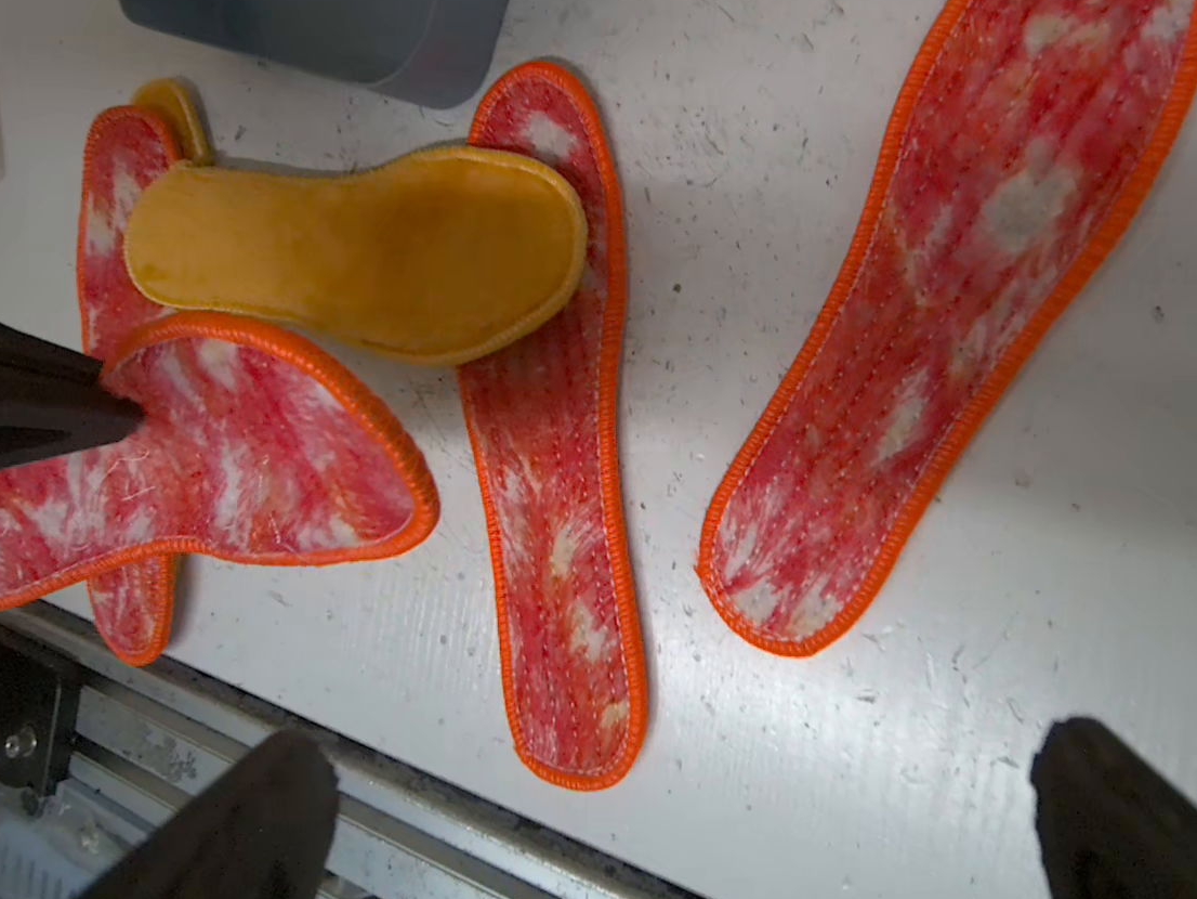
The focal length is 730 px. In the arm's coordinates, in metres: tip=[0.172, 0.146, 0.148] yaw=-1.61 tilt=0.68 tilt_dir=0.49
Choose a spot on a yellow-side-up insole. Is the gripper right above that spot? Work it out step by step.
Yellow-side-up insole: at (425, 258)
Going straight down, the gripper lands at: (841, 592)
Error right in the picture ≈ -0.152 m
Error up in the picture ≈ 0.106 m
Picture right, in the arm's axes = (cos(yaw), sin(yaw)) = (cos(-1.61), sin(-1.61)) = (-0.039, -0.999)
Picture up, in the arm's axes = (-sin(yaw), cos(yaw)) = (0.999, -0.039)
Move = error right × picture right + error up × picture up = -0.152 × (-0.039, -0.999) + 0.106 × (0.999, -0.039) = (0.112, 0.148) m
New position = tip + move = (0.172, 0.146) + (0.112, 0.148) = (0.284, 0.294) m
Distance to move = √(0.112² + 0.148²) = 0.186 m
Lined up (within 0.02 m)? 0.186 ≥ 0.02, so no
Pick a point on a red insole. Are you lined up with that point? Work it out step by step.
Red insole: at (1046, 95)
Going straight down, the gripper lands at: (841, 592)
Error right in the picture ≈ 0.061 m
Error up in the picture ≈ 0.133 m
Picture right, in the arm's axes = (cos(yaw), sin(yaw)) = (cos(-1.61), sin(-1.61)) = (-0.039, -0.999)
Picture up, in the arm's axes = (-sin(yaw), cos(yaw)) = (0.999, -0.039)
Move = error right × picture right + error up × picture up = 0.061 × (-0.039, -0.999) + 0.133 × (0.999, -0.039) = (0.130, -0.066) m
New position = tip + move = (0.172, 0.146) + (0.130, -0.066) = (0.302, 0.080) m
Distance to move = √(0.130² + (-0.066)²) = 0.146 m
Lined up (within 0.02 m)? 0.146 ≥ 0.02, so no
